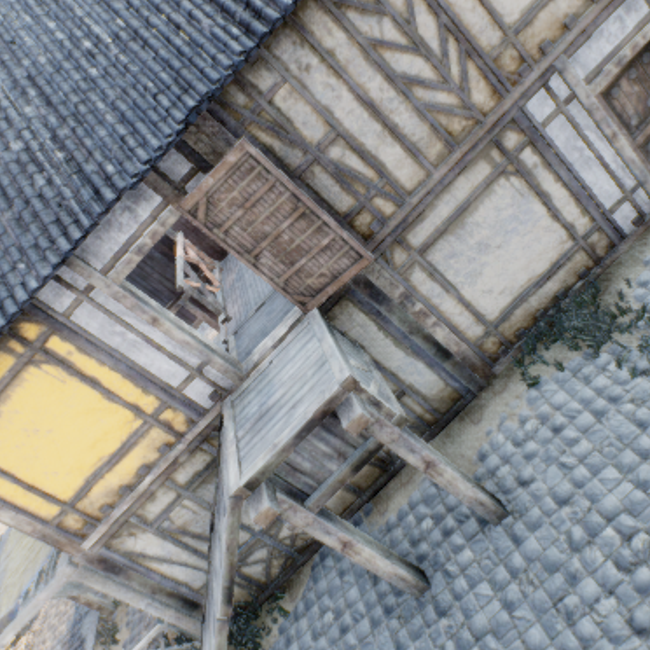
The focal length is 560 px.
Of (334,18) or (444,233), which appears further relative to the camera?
(444,233)

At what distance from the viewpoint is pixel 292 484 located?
644 centimetres

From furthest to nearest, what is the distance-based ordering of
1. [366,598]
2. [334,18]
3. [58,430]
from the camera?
[366,598] > [58,430] > [334,18]

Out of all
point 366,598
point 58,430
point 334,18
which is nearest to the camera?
point 334,18

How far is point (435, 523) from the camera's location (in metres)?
8.04

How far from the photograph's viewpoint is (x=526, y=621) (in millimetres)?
6456

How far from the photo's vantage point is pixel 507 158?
7227mm

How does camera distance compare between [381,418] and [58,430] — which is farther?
[58,430]

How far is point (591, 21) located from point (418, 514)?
6.95 metres

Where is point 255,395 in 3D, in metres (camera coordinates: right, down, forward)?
(-0.89, 0.87, 7.24)

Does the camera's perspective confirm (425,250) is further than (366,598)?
No

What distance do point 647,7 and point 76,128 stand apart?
23.6 feet

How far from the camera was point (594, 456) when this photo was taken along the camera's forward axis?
6.89 metres

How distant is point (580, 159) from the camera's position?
7513 millimetres

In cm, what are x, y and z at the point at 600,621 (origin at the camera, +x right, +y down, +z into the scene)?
(272, 289, 594)

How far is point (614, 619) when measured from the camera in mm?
5857

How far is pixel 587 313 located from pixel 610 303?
45 centimetres

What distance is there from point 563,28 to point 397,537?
7.18m

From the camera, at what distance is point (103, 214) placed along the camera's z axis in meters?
5.86

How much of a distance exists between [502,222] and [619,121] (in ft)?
6.74

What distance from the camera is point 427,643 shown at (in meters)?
7.16

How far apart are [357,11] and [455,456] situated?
6.16 metres

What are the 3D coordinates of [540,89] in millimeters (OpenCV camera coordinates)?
(2767, -3035, 6950)
